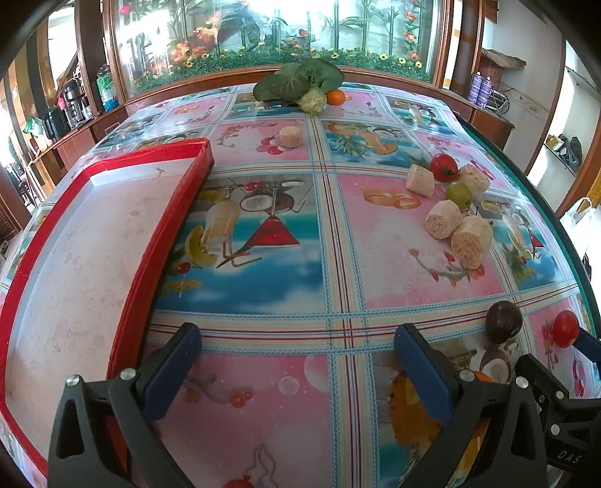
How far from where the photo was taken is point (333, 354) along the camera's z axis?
10.5 centimetres

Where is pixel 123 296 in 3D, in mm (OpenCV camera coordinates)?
(-112, 25, 116)

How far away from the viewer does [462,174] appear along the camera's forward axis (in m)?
0.18

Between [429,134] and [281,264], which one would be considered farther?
[429,134]

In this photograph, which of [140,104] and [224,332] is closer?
[224,332]

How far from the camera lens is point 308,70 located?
0.27 meters

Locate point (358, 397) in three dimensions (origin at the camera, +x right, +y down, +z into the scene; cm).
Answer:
(2.9, 6.5, 9.1)

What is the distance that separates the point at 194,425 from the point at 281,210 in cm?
14.6

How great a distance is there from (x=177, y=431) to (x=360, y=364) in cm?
9.8

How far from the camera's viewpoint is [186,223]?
157 mm

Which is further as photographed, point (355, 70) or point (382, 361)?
point (355, 70)

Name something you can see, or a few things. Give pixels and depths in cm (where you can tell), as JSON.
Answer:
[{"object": "purple fruit", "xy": [503, 322]}, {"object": "small orange", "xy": [335, 97], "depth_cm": 30.9}, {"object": "red-rimmed tray", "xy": [158, 240], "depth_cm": 11.2}]

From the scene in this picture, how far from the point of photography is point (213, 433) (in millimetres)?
79

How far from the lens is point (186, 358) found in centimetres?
8.7

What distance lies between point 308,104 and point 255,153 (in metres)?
0.14

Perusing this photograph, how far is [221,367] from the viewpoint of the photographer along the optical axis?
10.0 cm

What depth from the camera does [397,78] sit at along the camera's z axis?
829mm

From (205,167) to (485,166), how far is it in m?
0.37
